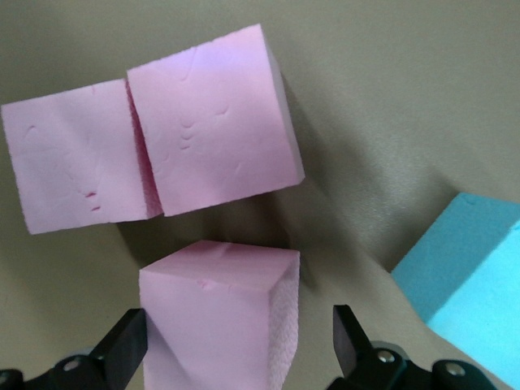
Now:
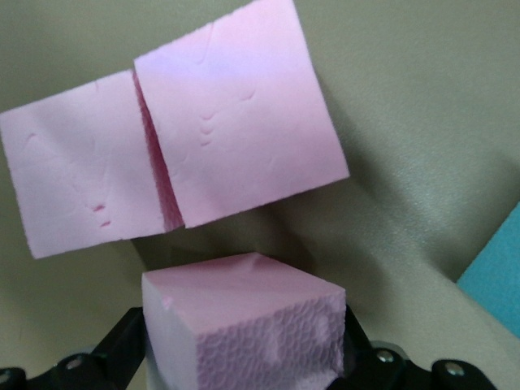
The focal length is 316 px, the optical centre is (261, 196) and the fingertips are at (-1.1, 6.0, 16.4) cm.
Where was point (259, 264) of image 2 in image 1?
[229, 251]
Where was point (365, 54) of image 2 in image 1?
[330, 74]
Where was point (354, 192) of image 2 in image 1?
[312, 190]
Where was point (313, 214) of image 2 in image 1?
[281, 205]
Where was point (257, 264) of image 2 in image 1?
[228, 251]
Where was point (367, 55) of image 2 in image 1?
[332, 74]
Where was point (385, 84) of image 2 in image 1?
[345, 101]
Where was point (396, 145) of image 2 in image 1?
[351, 154]
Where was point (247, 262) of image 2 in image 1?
[219, 249]
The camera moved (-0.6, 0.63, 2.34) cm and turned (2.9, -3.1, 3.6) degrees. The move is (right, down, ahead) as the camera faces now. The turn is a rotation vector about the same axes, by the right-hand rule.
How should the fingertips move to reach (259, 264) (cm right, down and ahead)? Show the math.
In image 1: (229, 251)
Lens distortion: small
Corrected for the turn = (229, 251) rotated by (-2.9, 3.1, -3.6) degrees = (250, 269)
Disparity in x = 250 - 259 = -9 px, too small to triangulate
Estimated depth ≈ 15.1 cm
Right of the camera = (x - centre x) * depth / focal length = (259 - 261) * 15.1 / 316 = -0.1 cm
Down from the camera = (y - centre y) * depth / focal length = (264 - 196) * 15.1 / 316 = 3.2 cm
From the fingertips = (right, down, depth) - fingertips = (-0.1, 3.2, 15.1) - (-1.1, 6.0, 16.4) = (1.0, -2.8, -1.3) cm
Would closing now pinch that exact spot? no
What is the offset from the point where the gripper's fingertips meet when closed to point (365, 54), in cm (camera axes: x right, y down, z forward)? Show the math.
In image 1: (330, 74)
Lens distortion: small
Corrected for the turn = (330, 74) rotated by (-2.9, 3.1, -3.6) degrees = (339, 86)
Disparity in y = 86 - 54 = 32 px
Pixels from centre = 86 - 196 = -110 px
Depth = (focal length * move down - pixels from centre * move ahead) / disparity = (316 * 0.63 - (-110) * 2.34) / 32 = (199.08 - (-257.4)) / 32 = 456.48 / 32 = 14.3 cm
Right of the camera = (x - centre x) * depth / focal length = (365 - 261) * 14.3 / 316 = 4.7 cm
Down from the camera = (y - centre y) * depth / focal length = (54 - 196) * 14.3 / 316 = -6.4 cm
From the fingertips = (right, down, depth) - fingertips = (4.7, -6.4, 14.3) - (-1.1, 6.0, 16.4) = (5.8, -12.4, -2.1) cm
Would closing now pinch that exact spot? no
